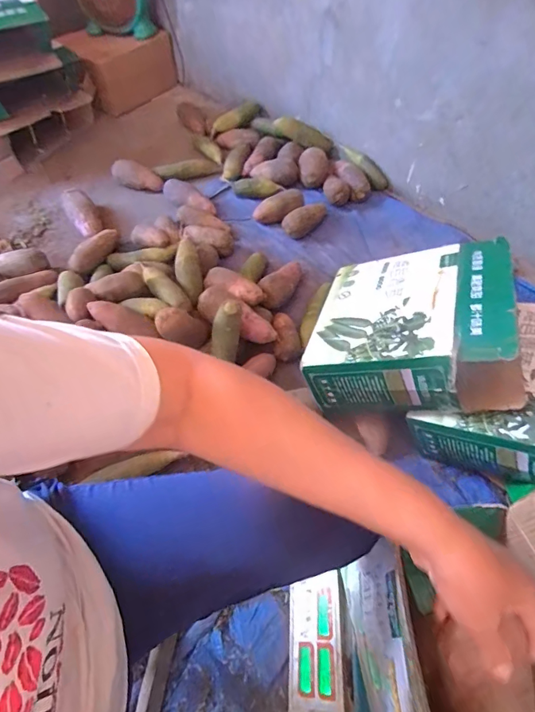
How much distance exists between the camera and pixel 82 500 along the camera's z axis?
1.401ft

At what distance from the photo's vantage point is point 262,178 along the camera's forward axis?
1.25 meters

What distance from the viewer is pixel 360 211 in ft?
3.94

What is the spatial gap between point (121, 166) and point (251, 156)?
15.84 inches

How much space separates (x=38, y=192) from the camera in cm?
121.0

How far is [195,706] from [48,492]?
0.43 meters

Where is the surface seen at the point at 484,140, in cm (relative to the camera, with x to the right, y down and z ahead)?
(54.4, -53.9, 103.7)

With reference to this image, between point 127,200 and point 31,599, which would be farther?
point 127,200

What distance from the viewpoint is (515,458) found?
2.209 feet

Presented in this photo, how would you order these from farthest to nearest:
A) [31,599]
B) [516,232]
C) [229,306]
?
[516,232], [229,306], [31,599]

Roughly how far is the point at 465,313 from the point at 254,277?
0.55 m

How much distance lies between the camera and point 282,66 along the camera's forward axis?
1283 millimetres

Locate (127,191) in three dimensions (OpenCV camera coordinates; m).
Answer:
(-0.423, -0.500, 1.255)

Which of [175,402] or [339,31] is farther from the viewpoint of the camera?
[339,31]

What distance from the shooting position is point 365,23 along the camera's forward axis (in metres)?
1.07

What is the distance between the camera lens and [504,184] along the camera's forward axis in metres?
1.06

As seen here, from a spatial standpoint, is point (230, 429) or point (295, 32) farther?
point (295, 32)

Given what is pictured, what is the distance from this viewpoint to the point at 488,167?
3.499ft

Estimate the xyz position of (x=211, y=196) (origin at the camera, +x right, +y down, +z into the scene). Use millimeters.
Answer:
(-174, -495, 1288)

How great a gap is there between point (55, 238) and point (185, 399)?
104.5cm

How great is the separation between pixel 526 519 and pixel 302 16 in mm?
1350

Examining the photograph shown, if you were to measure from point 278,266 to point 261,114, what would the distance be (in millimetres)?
639

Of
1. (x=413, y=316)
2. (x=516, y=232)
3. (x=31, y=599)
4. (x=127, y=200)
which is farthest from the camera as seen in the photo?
(x=127, y=200)
